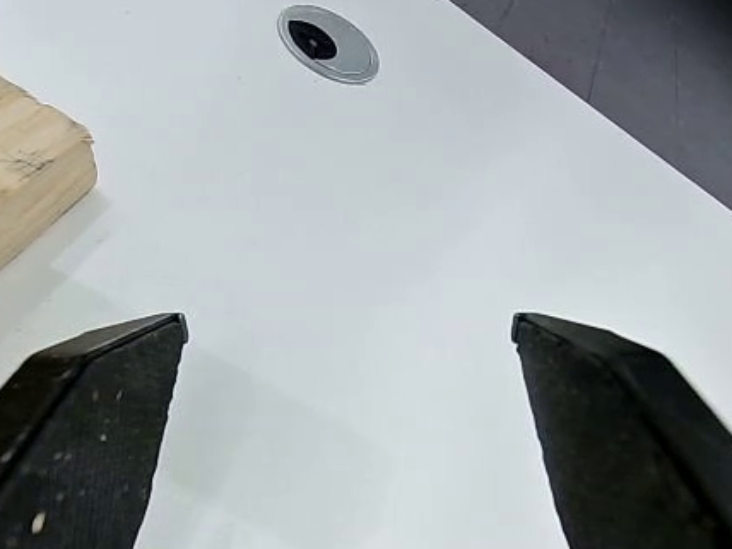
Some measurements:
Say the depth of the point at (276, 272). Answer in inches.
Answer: 8.3
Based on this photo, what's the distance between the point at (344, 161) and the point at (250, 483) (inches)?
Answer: 6.4
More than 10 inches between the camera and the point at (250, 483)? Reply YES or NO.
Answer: NO
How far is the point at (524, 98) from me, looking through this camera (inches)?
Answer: 14.3
